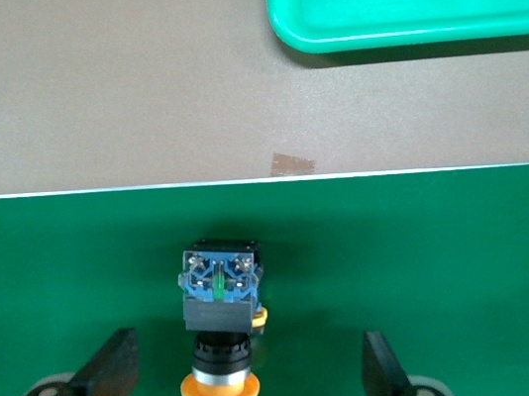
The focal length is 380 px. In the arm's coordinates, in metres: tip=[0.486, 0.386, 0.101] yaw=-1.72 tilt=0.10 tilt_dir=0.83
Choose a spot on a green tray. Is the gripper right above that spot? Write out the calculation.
Green tray: at (326, 6)
Where the gripper would land: (260, 320)
Gap right in the picture ~ 0.037 m
Gap up in the picture ~ 0.183 m
Picture right, in the arm's axes = (cos(yaw), sin(yaw)) = (cos(-1.72), sin(-1.72)) = (-0.149, -0.989)
Picture up, in the arm's axes = (-sin(yaw), cos(yaw)) = (0.989, -0.149)
Move = gap right * picture right + gap up * picture up = 0.037 * (-0.149, -0.989) + 0.183 * (0.989, -0.149) = (0.175, -0.064) m
Goal = tip + move = (0.486, 0.386) + (0.175, -0.064) = (0.661, 0.322) m
Distance to move = sqrt(0.175**2 + (-0.064)**2) = 0.186 m
Lined up (within 0.02 m)? 0.186 >= 0.02, so no
